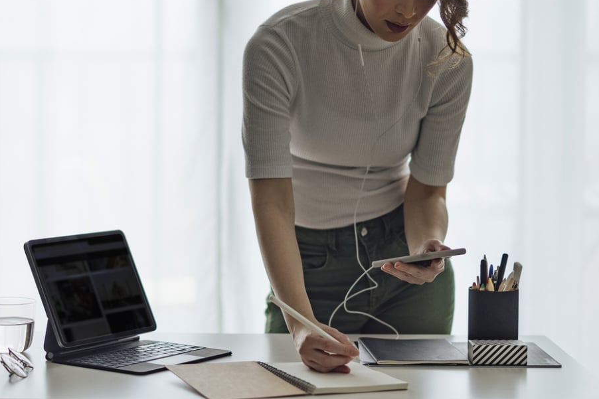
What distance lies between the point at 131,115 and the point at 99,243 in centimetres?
97

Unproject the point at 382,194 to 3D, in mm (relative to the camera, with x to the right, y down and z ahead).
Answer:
(154, -11, 2181)

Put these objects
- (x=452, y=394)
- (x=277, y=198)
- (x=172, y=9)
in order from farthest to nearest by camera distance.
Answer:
(x=172, y=9) > (x=277, y=198) > (x=452, y=394)

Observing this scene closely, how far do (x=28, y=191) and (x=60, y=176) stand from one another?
0.09 metres

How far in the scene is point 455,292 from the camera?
2.27 metres

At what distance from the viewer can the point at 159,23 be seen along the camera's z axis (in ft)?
9.49

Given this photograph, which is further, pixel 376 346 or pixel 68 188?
pixel 68 188

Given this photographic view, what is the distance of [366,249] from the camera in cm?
216

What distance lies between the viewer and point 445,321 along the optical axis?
2.21 meters

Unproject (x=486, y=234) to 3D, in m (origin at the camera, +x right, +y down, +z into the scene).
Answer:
(0.47, 0.09, 2.99)

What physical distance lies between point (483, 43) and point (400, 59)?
2.97ft

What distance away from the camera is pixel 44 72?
9.46ft

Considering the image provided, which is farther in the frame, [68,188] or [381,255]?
[68,188]

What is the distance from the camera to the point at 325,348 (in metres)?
1.81

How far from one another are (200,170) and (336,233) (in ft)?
2.77

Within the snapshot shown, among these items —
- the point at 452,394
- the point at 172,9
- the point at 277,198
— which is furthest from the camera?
the point at 172,9

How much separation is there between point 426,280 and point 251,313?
1088 millimetres

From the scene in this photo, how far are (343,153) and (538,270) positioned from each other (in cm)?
104

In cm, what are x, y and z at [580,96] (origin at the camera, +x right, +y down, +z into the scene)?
(70, -26, 294)

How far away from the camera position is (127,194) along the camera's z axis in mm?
2928

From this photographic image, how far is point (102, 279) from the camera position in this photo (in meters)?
1.97

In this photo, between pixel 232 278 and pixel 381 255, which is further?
pixel 232 278

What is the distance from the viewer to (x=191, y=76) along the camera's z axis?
115 inches
